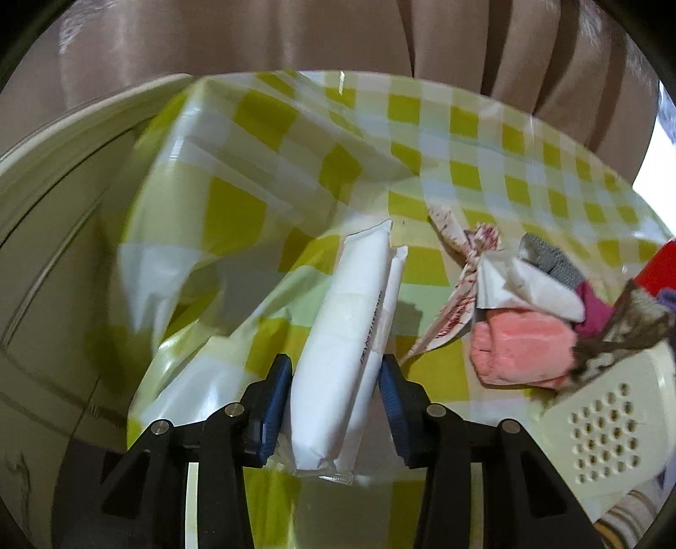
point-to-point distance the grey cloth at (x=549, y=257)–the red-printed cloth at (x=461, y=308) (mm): 141
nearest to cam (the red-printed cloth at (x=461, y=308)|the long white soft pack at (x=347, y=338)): long white soft pack
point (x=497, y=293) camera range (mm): 168
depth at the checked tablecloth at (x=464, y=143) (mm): 363
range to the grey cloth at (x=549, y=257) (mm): 206
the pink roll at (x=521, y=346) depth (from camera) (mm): 147
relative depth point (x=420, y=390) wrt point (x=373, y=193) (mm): -230
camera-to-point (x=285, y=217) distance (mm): 228
